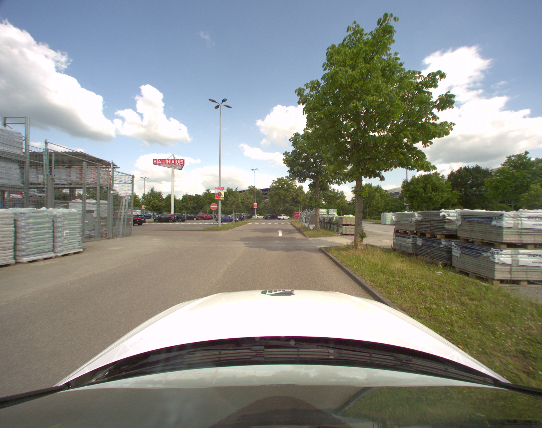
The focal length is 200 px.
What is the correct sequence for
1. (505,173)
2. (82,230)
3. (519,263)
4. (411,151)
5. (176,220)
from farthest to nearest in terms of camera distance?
(505,173)
(176,220)
(82,230)
(411,151)
(519,263)

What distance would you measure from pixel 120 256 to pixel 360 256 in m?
8.23

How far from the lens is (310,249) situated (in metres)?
8.42

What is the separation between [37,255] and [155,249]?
10.7 ft

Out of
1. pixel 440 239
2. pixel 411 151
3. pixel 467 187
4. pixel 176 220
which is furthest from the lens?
pixel 467 187

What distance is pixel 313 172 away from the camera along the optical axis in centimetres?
1448

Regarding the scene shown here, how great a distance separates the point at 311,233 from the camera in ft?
44.0

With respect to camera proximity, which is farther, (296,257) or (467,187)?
(467,187)

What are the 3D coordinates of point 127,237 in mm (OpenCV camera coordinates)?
(-9396, 1569, 12920)

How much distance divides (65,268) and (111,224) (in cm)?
764

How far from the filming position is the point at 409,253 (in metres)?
6.21

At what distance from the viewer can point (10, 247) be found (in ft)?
18.8

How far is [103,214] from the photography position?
1302 centimetres

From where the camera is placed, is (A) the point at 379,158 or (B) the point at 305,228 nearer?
(A) the point at 379,158

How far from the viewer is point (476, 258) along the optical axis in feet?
13.7

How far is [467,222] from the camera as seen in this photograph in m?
4.48

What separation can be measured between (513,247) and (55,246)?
12453mm

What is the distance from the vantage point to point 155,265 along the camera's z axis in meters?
5.97

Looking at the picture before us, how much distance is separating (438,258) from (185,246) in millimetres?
9379

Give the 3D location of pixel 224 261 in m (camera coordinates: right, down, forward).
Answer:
(-1.61, 1.53, 6.46)

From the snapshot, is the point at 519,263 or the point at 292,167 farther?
the point at 292,167

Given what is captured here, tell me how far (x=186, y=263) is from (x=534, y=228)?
809cm

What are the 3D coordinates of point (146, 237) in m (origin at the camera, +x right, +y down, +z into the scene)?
(-8.19, 1.56, 12.91)
